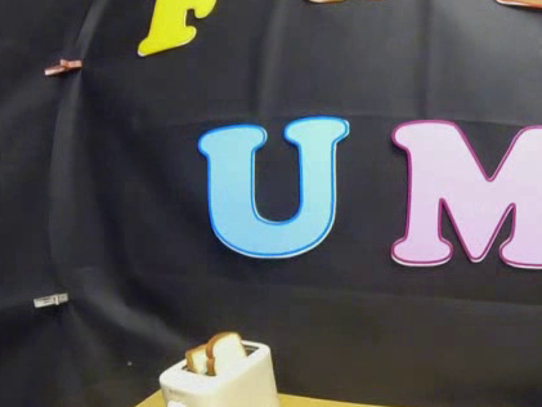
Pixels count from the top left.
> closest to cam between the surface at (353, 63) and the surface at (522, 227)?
surface at (522, 227)
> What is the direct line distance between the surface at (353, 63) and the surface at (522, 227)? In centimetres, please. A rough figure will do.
52
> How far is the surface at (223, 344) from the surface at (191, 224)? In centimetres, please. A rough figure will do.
35
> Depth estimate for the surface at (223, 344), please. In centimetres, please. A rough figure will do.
70
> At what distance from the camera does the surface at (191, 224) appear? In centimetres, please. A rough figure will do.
96
